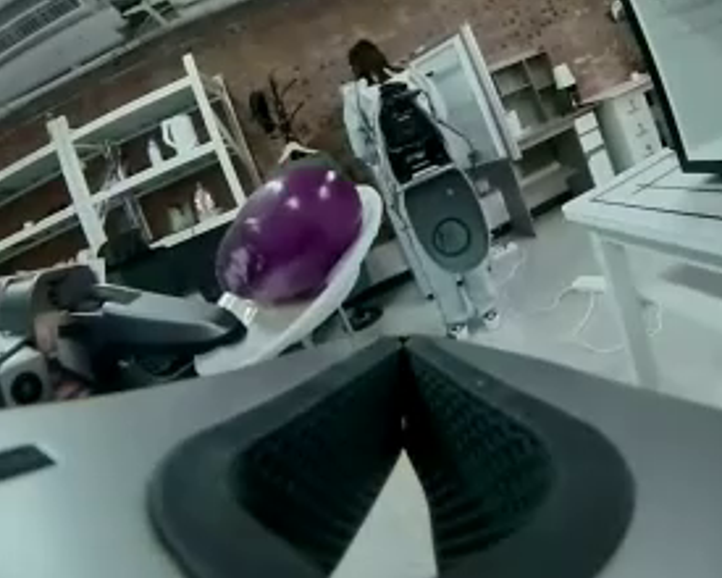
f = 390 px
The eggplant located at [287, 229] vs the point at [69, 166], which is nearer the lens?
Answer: The eggplant located at [287, 229].
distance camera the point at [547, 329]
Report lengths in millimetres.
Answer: 1807 millimetres.
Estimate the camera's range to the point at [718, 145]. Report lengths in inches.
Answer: 16.7 inches.
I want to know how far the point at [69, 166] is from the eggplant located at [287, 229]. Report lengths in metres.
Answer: 2.910 metres.
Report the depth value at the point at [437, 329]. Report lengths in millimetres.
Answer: 2324 millimetres.
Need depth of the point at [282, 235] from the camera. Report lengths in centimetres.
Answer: 17.4 centimetres.
